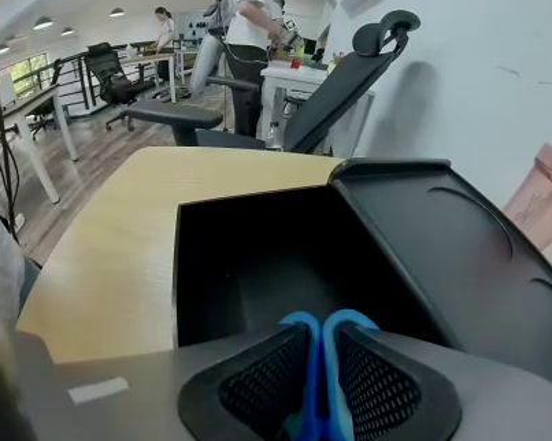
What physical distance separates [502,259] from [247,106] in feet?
4.150

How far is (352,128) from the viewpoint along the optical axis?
1058 millimetres

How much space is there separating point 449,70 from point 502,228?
570mm

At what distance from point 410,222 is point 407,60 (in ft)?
2.914

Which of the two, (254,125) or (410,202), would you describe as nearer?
(410,202)

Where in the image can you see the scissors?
(314,403)

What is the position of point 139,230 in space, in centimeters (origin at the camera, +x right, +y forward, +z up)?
(-14.4, 20.8, -1.0)

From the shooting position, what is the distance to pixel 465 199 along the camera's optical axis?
0.437ft

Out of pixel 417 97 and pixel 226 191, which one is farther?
pixel 417 97

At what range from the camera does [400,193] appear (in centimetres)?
13.1

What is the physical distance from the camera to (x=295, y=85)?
933 millimetres

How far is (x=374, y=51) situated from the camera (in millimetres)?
428

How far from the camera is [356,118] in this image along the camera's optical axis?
3.264 feet

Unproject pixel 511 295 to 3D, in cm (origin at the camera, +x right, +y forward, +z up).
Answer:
(14.4, 7.2, -4.8)

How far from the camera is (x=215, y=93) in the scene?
3.022 m

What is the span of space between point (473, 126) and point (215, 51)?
1.378 meters

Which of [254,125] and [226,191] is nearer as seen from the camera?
[226,191]

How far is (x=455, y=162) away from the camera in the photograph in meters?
0.377
